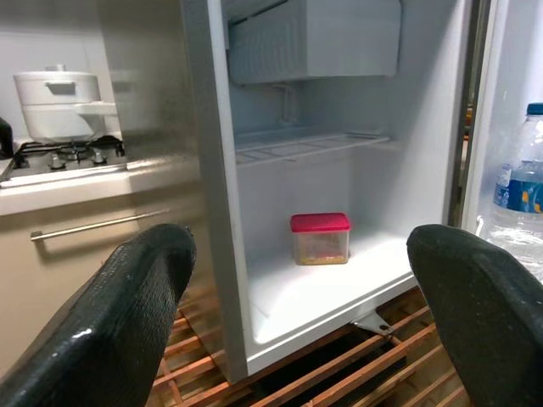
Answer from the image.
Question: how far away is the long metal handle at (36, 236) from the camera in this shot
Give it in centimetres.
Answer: 62.4 cm

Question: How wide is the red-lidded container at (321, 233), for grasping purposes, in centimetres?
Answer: 8.4 cm

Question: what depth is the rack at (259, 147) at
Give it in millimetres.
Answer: 550 mm

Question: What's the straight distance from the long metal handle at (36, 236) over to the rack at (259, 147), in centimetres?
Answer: 44.1 cm

